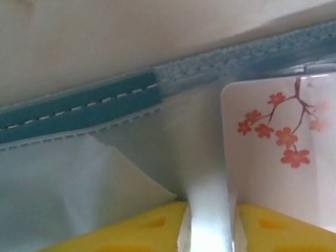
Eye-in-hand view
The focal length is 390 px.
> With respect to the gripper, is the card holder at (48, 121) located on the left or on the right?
left
